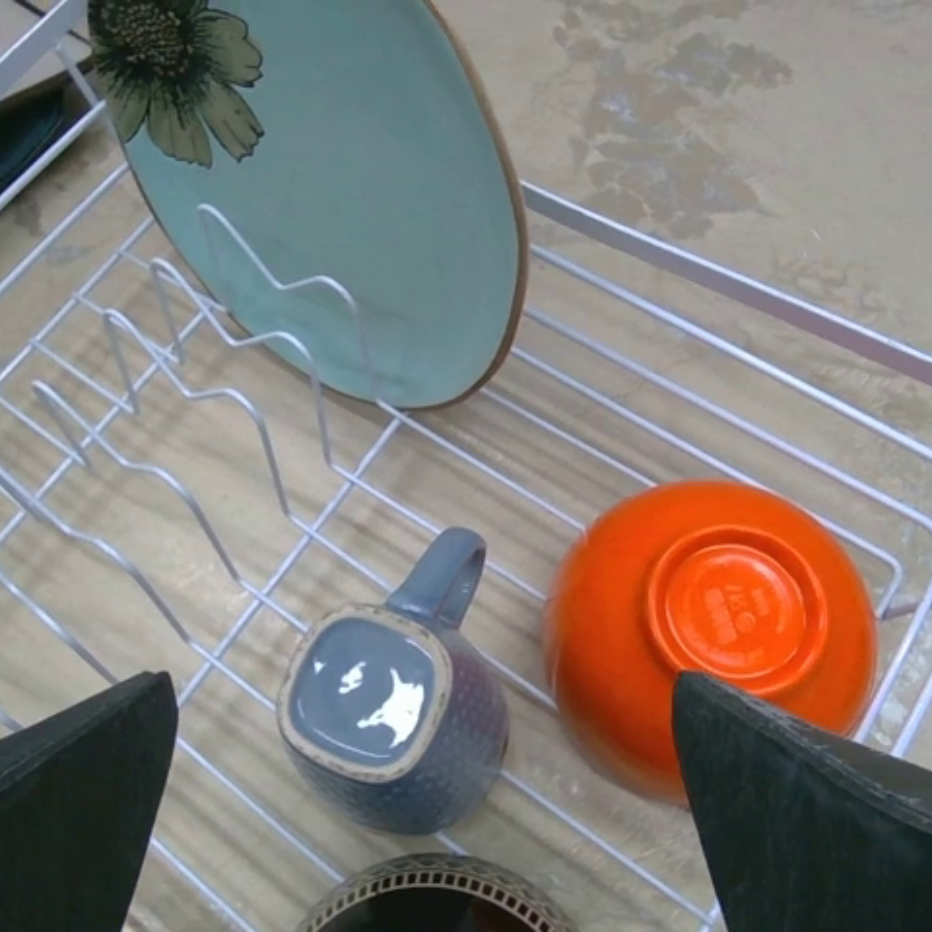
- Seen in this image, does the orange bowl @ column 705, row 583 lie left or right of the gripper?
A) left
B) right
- B)
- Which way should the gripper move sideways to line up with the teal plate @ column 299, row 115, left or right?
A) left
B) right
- A)
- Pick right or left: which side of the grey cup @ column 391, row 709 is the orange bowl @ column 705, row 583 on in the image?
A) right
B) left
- A)
